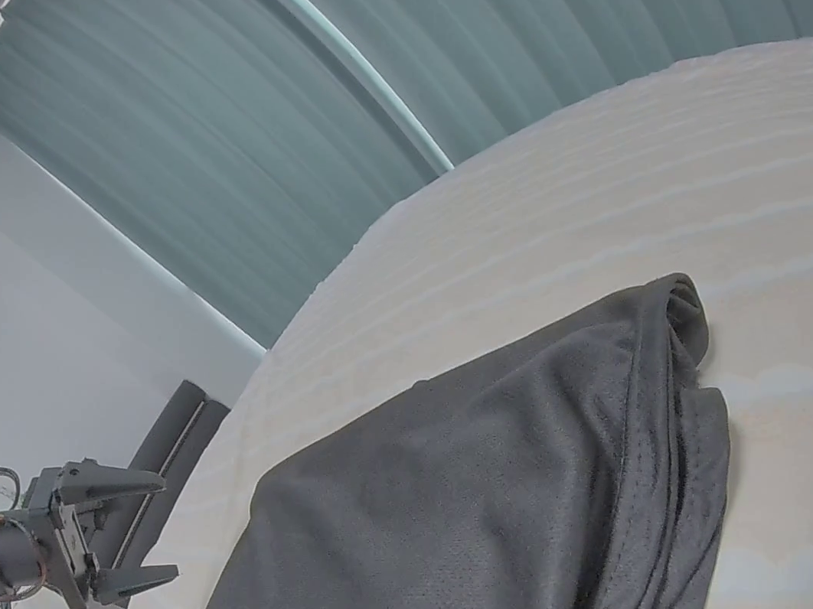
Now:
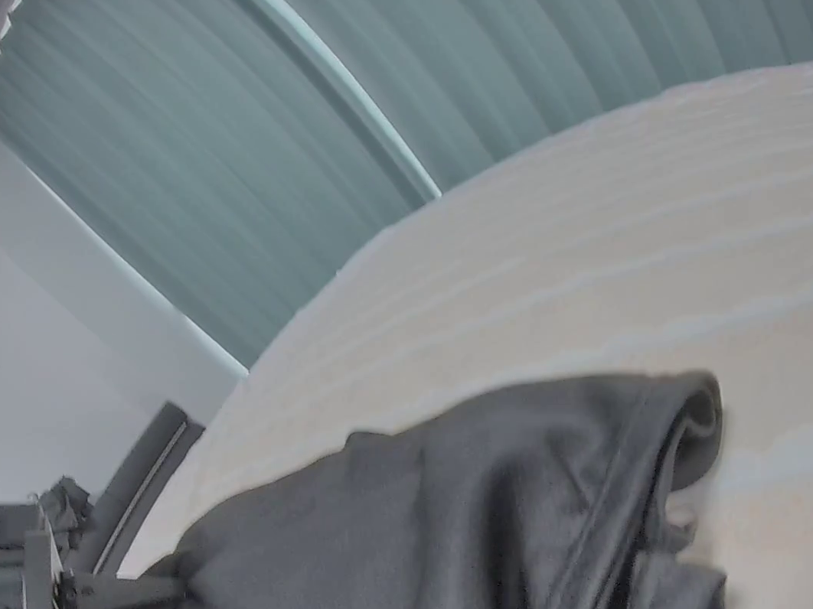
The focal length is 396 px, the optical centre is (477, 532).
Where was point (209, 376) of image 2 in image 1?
[227, 355]
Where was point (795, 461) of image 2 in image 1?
[775, 385]
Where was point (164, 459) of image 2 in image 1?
[185, 437]
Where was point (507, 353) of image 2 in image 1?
[547, 315]
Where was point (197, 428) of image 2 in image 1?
[218, 405]
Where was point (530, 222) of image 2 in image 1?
[554, 199]
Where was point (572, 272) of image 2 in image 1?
[598, 246]
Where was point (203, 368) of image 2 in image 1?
[220, 347]
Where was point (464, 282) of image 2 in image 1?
[497, 255]
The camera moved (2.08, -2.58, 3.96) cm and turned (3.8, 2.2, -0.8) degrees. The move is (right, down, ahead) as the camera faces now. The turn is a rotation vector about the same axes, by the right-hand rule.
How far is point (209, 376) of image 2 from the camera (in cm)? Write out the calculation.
Same point in image 1: (227, 355)
Lens distortion: too large to triangulate
Depth by eye ~ 190.2 cm
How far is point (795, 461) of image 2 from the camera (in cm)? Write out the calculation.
Same point in image 1: (775, 385)
Lens distortion: too large to triangulate
Depth by eye ~ 8.9 cm
